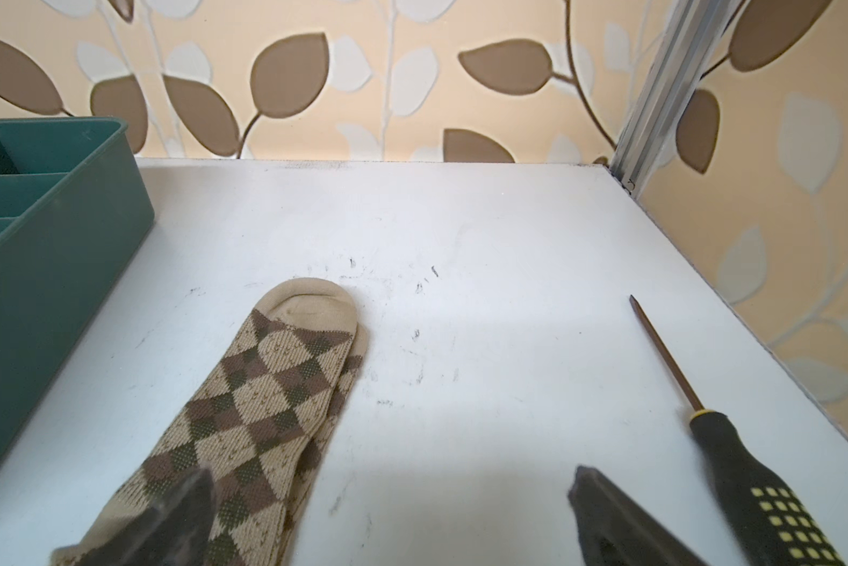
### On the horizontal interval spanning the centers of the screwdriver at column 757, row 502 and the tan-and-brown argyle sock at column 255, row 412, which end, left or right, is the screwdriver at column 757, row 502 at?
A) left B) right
B) right

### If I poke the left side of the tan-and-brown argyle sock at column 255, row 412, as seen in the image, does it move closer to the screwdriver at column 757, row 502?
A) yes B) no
A) yes

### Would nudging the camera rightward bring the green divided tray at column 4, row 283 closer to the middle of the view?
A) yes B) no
B) no

